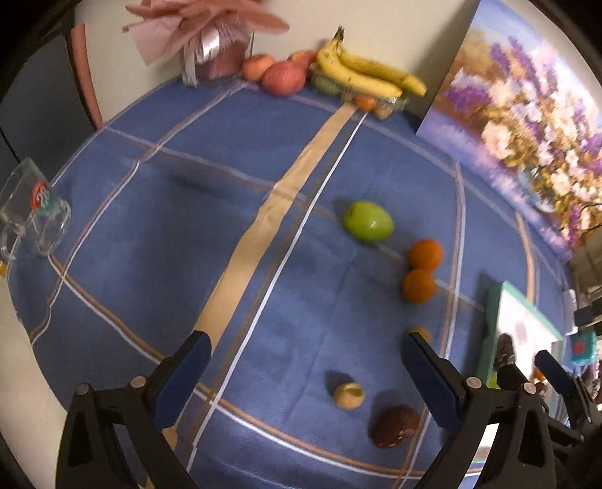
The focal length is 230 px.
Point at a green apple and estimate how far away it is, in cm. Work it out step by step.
Position in the image: (369, 226)
Opposite edges: (347, 209), (390, 235)
Size in the image = sqrt((390 - 347)^2 + (235 - 209)^2) = 50 px
Actual size: about 4.9 cm
Depth = focal length * actual size / size in the image = 230 * 4.9 / 50 = 22.5 cm
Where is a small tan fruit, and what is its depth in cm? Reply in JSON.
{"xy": [349, 395], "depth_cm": 15.6}
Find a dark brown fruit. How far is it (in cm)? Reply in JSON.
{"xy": [395, 427], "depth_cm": 14.4}
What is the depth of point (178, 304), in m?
0.177
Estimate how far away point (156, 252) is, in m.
0.190
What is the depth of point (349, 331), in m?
0.194
